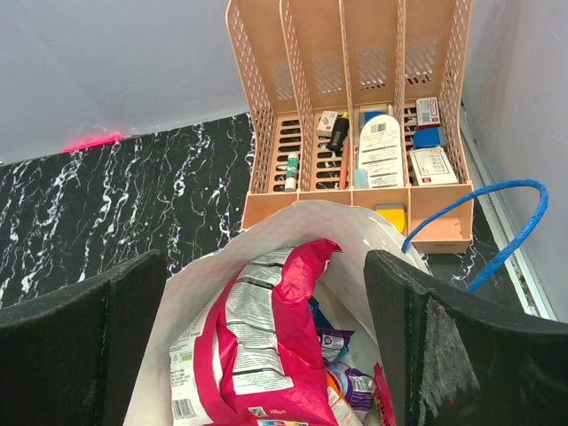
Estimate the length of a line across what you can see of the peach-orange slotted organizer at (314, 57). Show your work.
Physical size ≈ 33.1 cm
Edges: (252, 117), (458, 117)
Size in the image = 458 − 252 = 206 px
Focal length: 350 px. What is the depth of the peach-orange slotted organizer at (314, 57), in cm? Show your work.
Distance from the camera = focal length × physical size / size in the image = 350 × 33.1 / 206 = 56.2 cm
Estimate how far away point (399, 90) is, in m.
0.56
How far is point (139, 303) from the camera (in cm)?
11.6
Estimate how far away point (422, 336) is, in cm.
8.9
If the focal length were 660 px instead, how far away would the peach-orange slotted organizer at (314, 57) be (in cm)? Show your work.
Distance from the camera = focal length × physical size / size in the image = 660 × 33.1 / 206 = 106.0 cm
